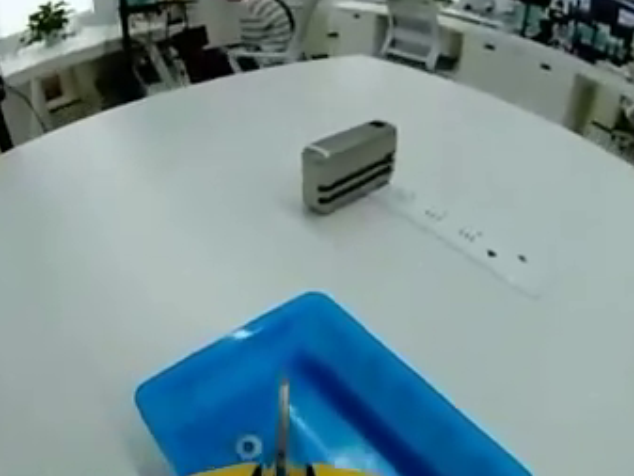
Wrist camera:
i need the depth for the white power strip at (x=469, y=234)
35.4cm
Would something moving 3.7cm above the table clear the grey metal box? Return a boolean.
false
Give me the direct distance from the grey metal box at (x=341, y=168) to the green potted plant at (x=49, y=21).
285.4cm
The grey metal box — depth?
35.0cm
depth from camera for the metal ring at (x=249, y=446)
20.8cm
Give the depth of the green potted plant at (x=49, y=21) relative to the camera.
200.5cm
